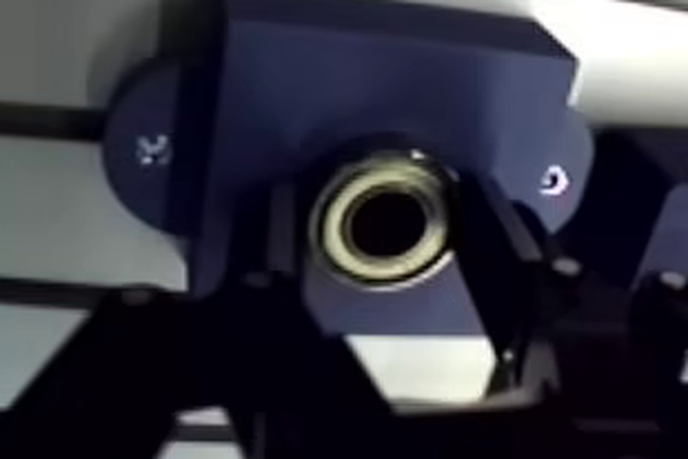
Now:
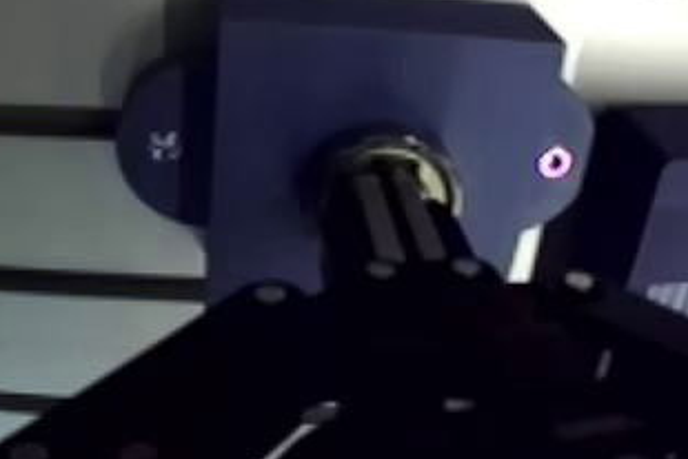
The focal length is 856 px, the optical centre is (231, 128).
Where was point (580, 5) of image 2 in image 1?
[585, 23]
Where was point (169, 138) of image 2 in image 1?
[159, 143]
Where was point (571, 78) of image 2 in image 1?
[576, 97]
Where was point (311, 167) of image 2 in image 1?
[314, 179]
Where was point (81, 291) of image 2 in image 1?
[52, 302]
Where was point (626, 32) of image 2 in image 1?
[629, 52]
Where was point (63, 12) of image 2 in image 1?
[54, 4]
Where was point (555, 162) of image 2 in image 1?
[553, 181]
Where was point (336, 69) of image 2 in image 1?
[346, 77]
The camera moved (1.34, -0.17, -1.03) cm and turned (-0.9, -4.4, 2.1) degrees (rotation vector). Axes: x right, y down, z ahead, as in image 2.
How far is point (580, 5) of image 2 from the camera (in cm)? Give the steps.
In image 1: (585, 23)
Lens distortion: too large to triangulate
Depth by eye: about 19.4 cm
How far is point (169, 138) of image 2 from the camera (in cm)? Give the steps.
In image 1: (159, 143)
Lens distortion: small
Without the rotation = (159, 143) rotated by (0.9, 4.4, -2.1) degrees = (225, 131)
Disparity in x = 225 - 169 = 56 px
Pixels from centre = 225 - 231 = -6 px
Depth = (focal length * move right - pixels from centre * move ahead) / disparity = (856 * 1.34 - (-6) * (-1.03)) / 56 = (1147.04 - 6.18) / 56 = 1140.86 / 56 = 20.4 cm
